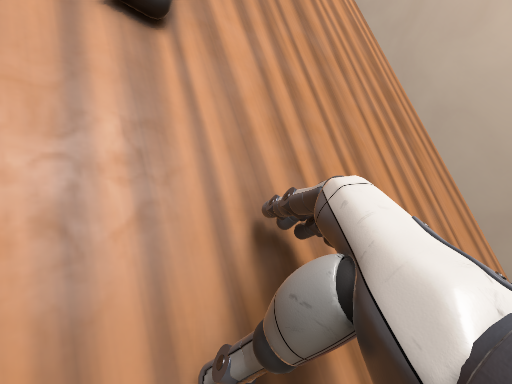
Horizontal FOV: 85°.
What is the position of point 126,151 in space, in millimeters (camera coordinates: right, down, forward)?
(-93, -29, 199)

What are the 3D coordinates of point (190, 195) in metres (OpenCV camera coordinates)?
(-0.050, 0.003, 0.213)

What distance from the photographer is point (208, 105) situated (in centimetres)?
26.4

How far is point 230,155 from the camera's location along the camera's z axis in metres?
0.254

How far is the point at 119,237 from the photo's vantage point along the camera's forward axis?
173 millimetres

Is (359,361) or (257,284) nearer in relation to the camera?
(257,284)

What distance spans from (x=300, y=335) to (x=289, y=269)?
0.143 meters

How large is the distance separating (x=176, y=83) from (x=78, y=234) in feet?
0.512

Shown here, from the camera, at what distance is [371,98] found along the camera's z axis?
50.6 centimetres

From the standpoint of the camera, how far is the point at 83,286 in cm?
15.3

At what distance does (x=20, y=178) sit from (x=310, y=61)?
1.297ft

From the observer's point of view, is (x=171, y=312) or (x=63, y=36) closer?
(x=171, y=312)

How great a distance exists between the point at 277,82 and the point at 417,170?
309 millimetres

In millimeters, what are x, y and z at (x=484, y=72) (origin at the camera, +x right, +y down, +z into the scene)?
(808, -422, 984)

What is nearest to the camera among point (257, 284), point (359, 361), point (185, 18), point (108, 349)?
point (108, 349)

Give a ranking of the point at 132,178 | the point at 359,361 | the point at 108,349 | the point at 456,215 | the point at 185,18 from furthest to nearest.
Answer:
the point at 456,215 > the point at 185,18 > the point at 359,361 > the point at 132,178 > the point at 108,349

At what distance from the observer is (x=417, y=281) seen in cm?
7.1

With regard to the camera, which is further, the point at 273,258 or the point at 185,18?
the point at 185,18

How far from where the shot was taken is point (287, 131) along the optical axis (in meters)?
0.318

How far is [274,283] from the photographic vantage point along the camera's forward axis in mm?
224

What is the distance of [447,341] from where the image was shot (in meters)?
0.060

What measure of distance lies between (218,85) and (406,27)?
4.116 feet

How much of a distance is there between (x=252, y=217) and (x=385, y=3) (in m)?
1.428
